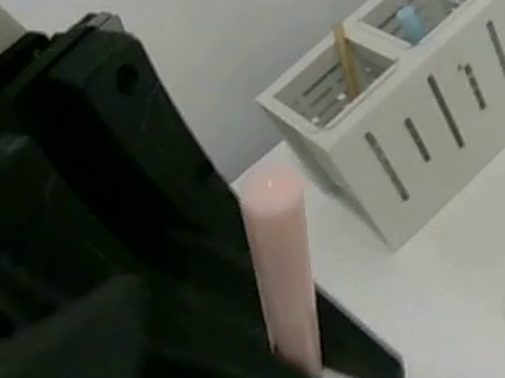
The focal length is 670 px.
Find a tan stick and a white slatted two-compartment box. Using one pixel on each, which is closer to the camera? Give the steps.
Tan stick: pixel (345, 62), depth ≈ 53.6 cm
White slatted two-compartment box: pixel (406, 103), depth ≈ 48.2 cm
Comparison: 48.2 < 53.6
Closer to the camera: white slatted two-compartment box
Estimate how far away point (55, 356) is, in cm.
10.2
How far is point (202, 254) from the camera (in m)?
0.18
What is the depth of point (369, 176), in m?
0.49
